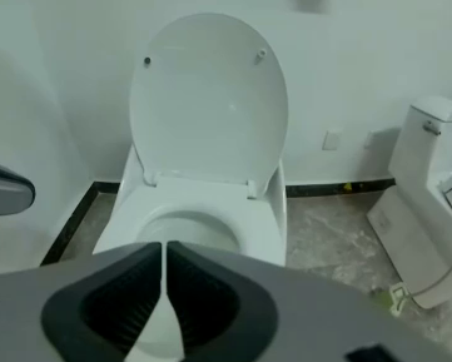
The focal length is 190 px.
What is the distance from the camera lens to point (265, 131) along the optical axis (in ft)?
1.36

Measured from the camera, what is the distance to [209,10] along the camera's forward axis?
0.48 m

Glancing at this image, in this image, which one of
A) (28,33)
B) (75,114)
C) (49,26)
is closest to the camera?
(28,33)

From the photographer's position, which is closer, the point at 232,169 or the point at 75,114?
the point at 232,169

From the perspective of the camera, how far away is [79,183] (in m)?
0.81

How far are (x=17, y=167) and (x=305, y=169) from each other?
1.26 metres

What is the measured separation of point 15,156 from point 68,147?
31.1cm

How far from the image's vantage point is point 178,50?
13.42 inches

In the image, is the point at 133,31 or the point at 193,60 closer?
the point at 193,60

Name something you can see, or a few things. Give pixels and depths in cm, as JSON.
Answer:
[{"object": "lid", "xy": [209, 99], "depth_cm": 39.8}]

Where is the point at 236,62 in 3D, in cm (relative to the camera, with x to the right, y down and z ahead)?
(3.3, -24.2, 35.5)

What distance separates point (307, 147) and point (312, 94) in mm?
244

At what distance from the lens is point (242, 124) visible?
0.42 m

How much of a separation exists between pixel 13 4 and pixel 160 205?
899 millimetres

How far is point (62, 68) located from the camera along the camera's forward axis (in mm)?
496

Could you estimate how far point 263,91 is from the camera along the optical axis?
0.38 metres

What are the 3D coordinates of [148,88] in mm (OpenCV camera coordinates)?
(-171, -215, 378)

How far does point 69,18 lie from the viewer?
377mm
